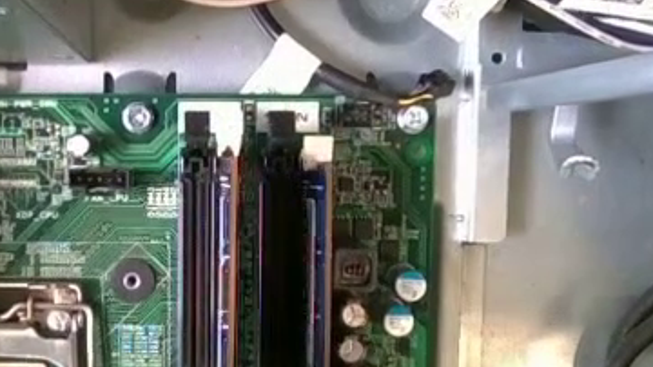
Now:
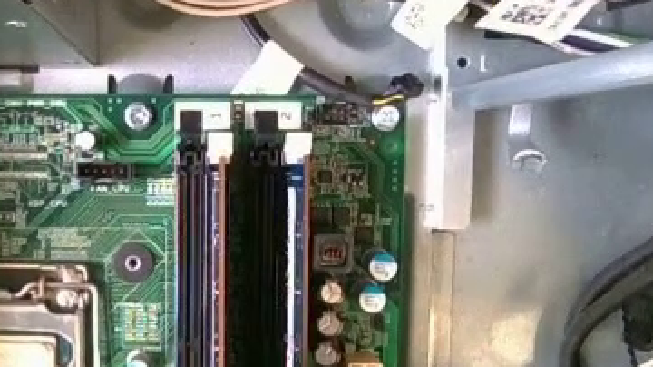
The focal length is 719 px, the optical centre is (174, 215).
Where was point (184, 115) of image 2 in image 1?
[189, 116]
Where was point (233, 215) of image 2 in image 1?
[243, 227]
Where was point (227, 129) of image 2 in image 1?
[237, 132]
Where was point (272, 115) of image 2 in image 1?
[289, 116]
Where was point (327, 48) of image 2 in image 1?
[347, 41]
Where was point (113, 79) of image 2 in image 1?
[109, 76]
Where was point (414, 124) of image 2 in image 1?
[444, 126]
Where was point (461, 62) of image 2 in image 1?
[496, 58]
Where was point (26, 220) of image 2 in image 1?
[13, 234]
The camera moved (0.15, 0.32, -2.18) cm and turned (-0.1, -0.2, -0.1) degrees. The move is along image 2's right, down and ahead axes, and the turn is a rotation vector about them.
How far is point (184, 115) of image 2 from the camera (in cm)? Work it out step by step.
In image 1: (189, 116)
Lens distortion: small
With the camera's turn undone = (189, 116) rotated by (0.1, 0.2, 0.1) degrees = (192, 115)
Parallax in x = 192 - 184 = 8 px, too small to triangulate
Estimated depth ≈ 19.4 cm
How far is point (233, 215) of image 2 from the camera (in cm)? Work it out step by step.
In image 1: (243, 227)
Lens distortion: small
With the camera's turn undone = (243, 227) rotated by (0.1, 0.2, 0.1) degrees = (246, 226)
Parallax in x = 246 - 233 = 13 px
Pixels from centre = 246 - 174 = 72 px
Depth = (focal length · move right - pixels from centre · move ahead) / parallax = (719 · 0.15 - 72 · (-2.18)) / 13 = (107.85 - (-156.96)) / 13 = 264.81 / 13 = 20.4 cm
